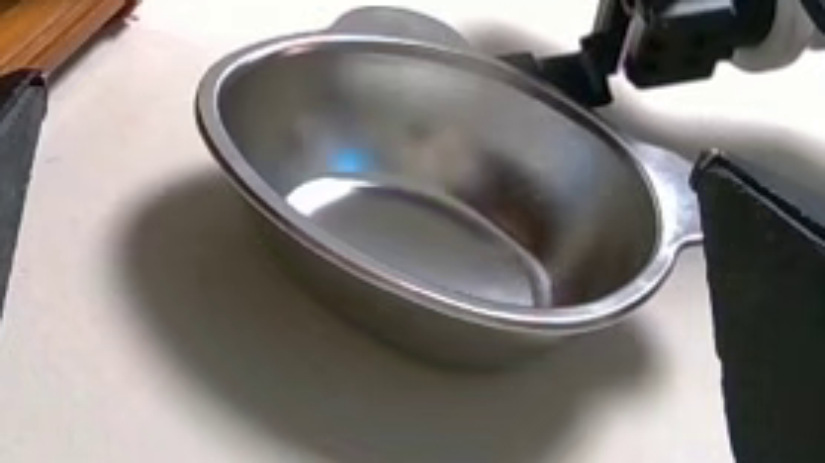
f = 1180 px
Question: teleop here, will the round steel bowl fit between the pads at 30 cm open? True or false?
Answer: true

